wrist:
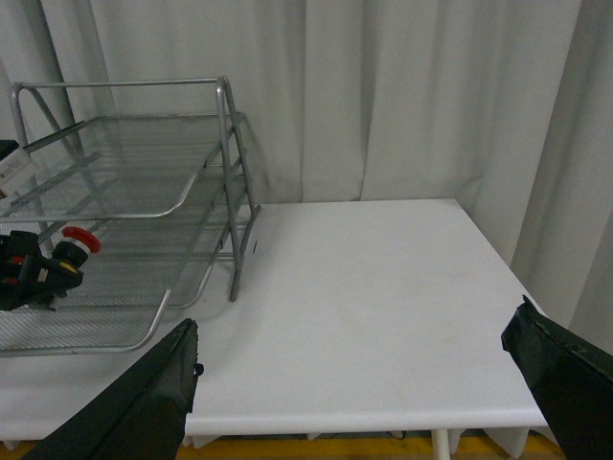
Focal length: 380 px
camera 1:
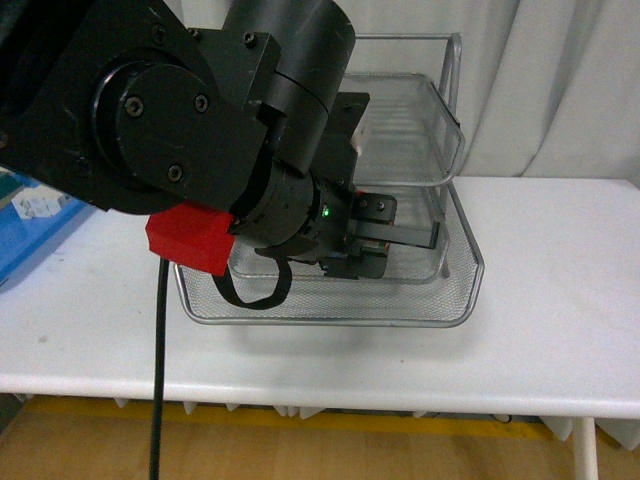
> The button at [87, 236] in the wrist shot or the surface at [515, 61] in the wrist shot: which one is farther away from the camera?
surface at [515, 61] in the wrist shot
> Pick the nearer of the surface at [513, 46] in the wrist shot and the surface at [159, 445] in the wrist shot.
surface at [159, 445] in the wrist shot
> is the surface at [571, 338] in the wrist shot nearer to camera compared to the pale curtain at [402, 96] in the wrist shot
yes
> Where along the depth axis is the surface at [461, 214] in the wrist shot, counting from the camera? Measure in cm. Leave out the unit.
69.8
